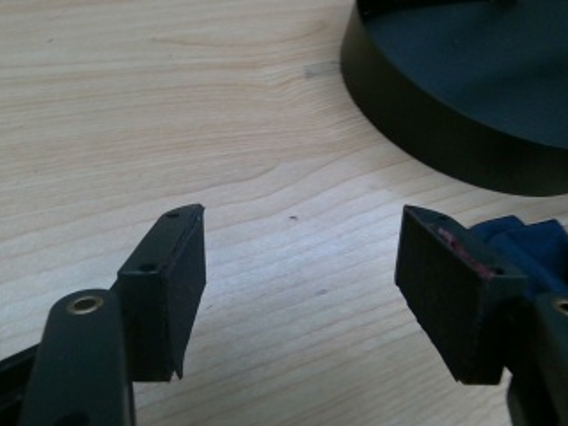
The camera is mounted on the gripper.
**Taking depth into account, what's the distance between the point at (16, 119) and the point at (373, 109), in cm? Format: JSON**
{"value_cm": 15.4}

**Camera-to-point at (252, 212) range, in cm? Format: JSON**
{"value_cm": 14.8}

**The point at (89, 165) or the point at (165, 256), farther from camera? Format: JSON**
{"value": "point at (89, 165)"}

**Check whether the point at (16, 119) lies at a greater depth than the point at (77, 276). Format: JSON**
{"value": true}

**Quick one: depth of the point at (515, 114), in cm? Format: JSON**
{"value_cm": 19.8}

